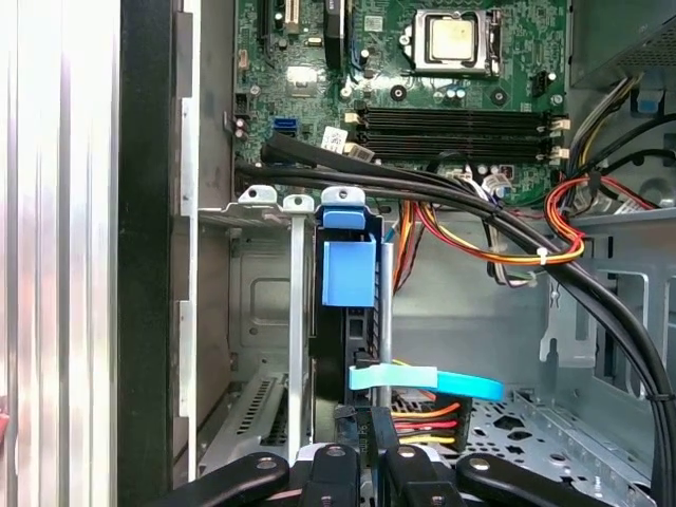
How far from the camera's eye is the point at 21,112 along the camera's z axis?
31.8cm

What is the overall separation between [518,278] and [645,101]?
178 mm

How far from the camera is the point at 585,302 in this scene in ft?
0.73

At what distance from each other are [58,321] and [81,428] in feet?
0.28

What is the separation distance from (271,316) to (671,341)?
24.7 cm

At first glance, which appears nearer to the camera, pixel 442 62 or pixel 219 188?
pixel 219 188

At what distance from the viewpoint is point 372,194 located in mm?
238

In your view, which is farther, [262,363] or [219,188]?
[262,363]

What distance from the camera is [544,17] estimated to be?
0.31m

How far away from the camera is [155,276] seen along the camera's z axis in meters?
0.15

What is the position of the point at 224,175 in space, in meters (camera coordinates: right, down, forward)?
(-0.078, -0.056, 0.284)

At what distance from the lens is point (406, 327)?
327 mm

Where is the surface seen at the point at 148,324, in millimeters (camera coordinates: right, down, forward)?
(-68, 24, 150)

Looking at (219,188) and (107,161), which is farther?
(107,161)

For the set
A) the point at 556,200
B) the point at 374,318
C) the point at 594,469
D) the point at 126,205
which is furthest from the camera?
the point at 556,200

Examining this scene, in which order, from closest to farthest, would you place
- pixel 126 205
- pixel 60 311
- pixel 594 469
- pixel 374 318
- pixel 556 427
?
pixel 126 205 → pixel 374 318 → pixel 594 469 → pixel 556 427 → pixel 60 311

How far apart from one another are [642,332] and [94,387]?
0.37m

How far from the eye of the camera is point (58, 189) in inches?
12.60

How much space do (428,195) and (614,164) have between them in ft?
0.58

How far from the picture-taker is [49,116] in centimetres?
31.9

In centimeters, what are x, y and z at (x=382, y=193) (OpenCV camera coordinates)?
(2.5, -3.7, 23.8)

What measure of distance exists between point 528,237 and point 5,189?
1.238 feet

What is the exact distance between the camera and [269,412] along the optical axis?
0.24m
